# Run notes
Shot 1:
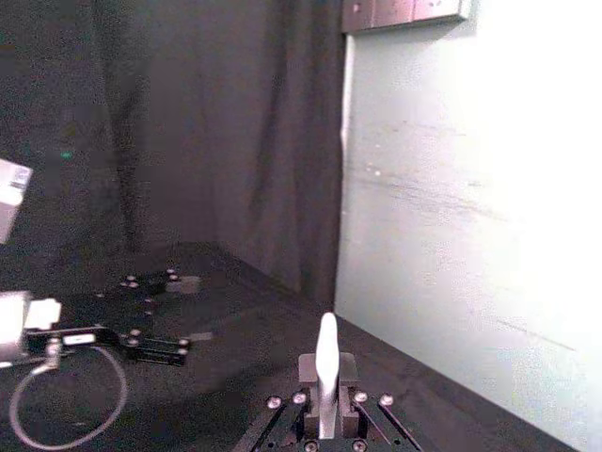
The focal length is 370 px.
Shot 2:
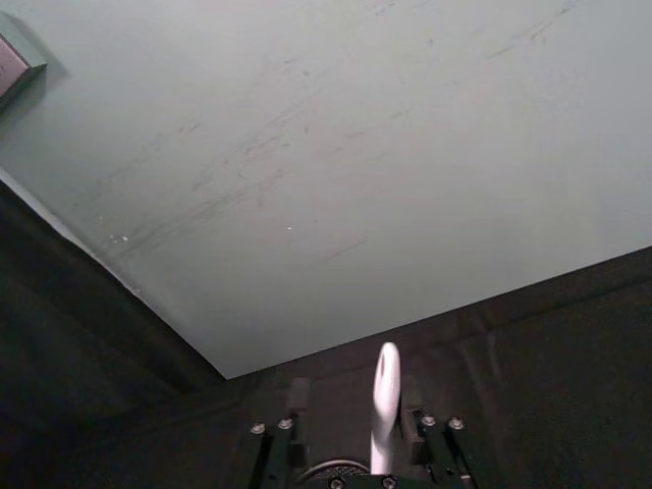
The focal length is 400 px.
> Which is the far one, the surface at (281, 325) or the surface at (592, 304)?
The surface at (281, 325).
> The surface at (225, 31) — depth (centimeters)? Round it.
Approximately 57 centimeters.
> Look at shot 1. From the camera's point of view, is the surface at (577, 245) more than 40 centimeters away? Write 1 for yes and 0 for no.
1
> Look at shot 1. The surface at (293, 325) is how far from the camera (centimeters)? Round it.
Approximately 55 centimeters.
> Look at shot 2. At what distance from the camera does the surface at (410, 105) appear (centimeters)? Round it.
Approximately 60 centimeters.
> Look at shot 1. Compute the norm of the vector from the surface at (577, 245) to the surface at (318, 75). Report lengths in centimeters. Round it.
Approximately 59 centimeters.
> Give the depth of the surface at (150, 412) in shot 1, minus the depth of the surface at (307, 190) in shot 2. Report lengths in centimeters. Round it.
-32 centimeters.
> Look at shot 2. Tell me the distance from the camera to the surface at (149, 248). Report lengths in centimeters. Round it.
Approximately 82 centimeters.
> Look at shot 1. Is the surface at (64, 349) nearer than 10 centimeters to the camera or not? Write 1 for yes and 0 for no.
0
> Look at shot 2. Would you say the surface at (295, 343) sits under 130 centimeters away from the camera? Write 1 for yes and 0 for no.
1
